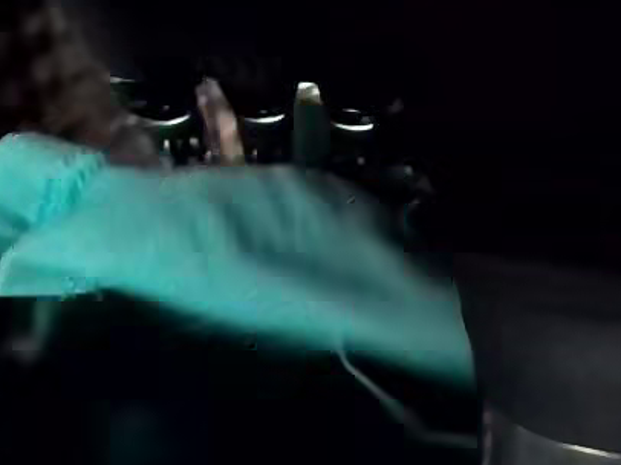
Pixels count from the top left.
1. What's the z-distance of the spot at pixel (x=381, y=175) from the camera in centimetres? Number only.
9.8
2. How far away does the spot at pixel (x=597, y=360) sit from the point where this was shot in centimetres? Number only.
11.6
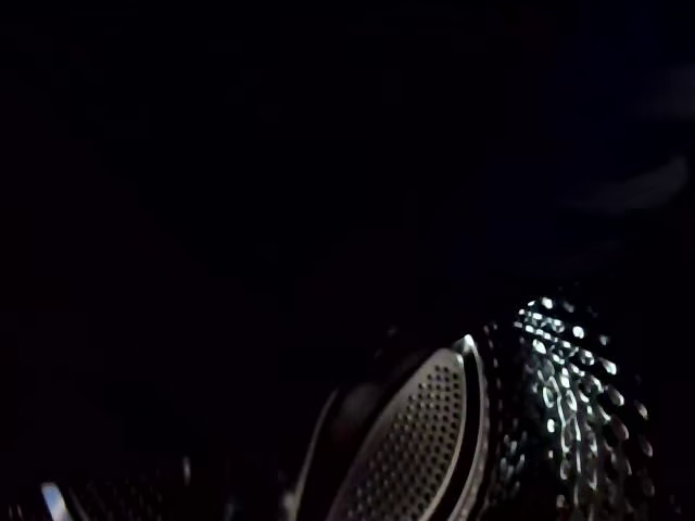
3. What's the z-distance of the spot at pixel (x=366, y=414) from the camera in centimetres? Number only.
14.3
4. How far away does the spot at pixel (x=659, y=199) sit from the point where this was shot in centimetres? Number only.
6.8
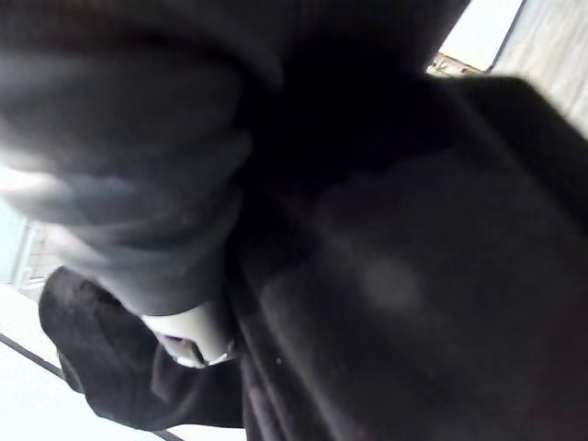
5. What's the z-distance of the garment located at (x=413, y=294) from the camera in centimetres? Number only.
6.7
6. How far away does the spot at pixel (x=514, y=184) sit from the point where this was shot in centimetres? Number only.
7.4
